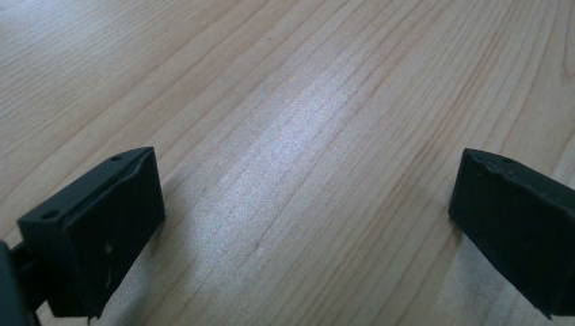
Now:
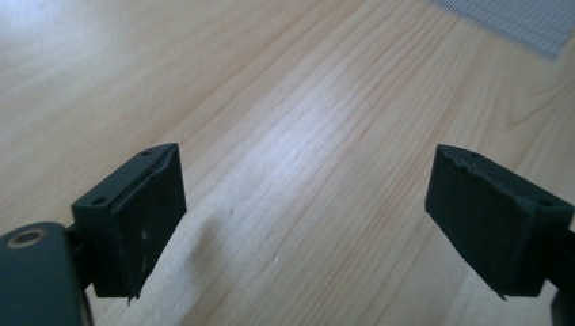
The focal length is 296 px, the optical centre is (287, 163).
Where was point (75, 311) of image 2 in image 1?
on the gripper
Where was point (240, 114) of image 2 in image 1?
[218, 69]
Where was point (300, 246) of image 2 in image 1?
[291, 233]
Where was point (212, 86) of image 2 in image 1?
[184, 36]
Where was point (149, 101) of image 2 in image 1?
[107, 55]
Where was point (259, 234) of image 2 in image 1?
[239, 218]
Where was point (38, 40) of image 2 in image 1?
out of view
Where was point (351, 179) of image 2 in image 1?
[359, 148]
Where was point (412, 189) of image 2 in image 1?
[438, 159]
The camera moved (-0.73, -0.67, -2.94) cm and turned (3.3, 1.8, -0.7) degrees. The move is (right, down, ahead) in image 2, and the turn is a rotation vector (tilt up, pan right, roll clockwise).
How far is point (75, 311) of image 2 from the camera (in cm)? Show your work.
In image 1: it moves with the camera, so can't triangulate
Depth ≈ 4.4 cm
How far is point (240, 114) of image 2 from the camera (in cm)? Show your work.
In image 1: (218, 69)
Lens distortion: small
Without the rotation = (218, 69) rotated by (-3.3, -1.8, 0.7) degrees = (210, 86)
Parallax in x = 210 − 240 = -30 px
Pixels from centre = 210 − 287 = -77 px
Depth = (focal length × move right − pixels from centre × move ahead) ÷ parallax = (296 × (-0.73) − (-77) × (-2.94)) ÷ (-30) = (-216.08 − 226.38) ÷ (-30) = -442.46 ÷ (-30) = 14.7 cm
